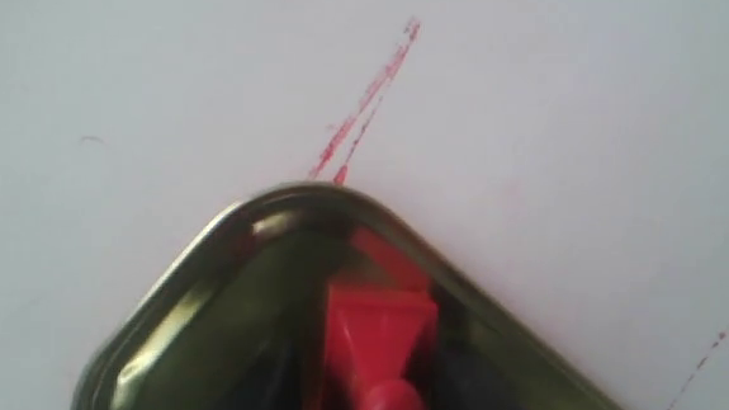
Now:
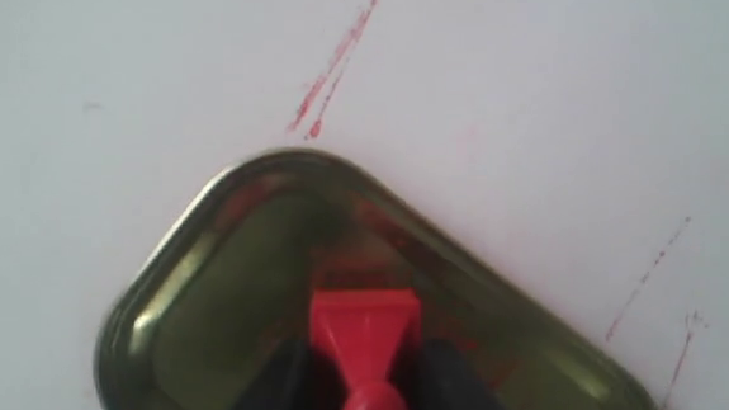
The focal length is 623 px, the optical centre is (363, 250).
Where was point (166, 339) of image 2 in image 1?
[154, 396]
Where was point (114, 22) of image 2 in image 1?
[125, 38]
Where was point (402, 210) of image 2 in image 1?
[431, 266]
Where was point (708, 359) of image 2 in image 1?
out of view
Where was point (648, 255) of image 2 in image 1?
[707, 335]
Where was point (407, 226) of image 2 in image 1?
[436, 285]
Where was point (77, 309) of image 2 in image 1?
[57, 355]
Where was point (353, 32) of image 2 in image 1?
[389, 66]
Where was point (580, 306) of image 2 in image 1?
[626, 388]
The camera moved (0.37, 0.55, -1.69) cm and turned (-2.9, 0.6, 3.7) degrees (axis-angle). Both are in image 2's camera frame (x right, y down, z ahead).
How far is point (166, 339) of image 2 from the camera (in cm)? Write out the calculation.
Match in image 1: (154, 396)
Lens distortion: small
Corrected for the turn = (154, 396) rotated by (2.9, -0.6, -3.7) degrees = (158, 377)
Shift in y = 377 - 339 = 38 px
Pixels from centre = 377 - 250 = 127 px
Depth = (focal length * move down - pixels from centre * move ahead) / shift = (623 * 0.55 - 127 * (-1.69)) / 38 = (342.65 - (-214.63)) / 38 = 557.28 / 38 = 14.7 cm
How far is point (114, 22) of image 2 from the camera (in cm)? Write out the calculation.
Match in image 1: (125, 38)
Lens distortion: small
Corrected for the turn = (125, 38) rotated by (2.9, -0.6, -3.7) degrees = (99, 18)
Shift in x = 99 - 114 = -15 px
Pixels from centre = 99 - 363 = -264 px
Depth = (focal length * move right - pixels from centre * move ahead) / shift = (623 * 0.37 - (-264) * (-1.69)) / (-15) = (230.51 - 446.16) / (-15) = -215.65 / (-15) = 14.4 cm
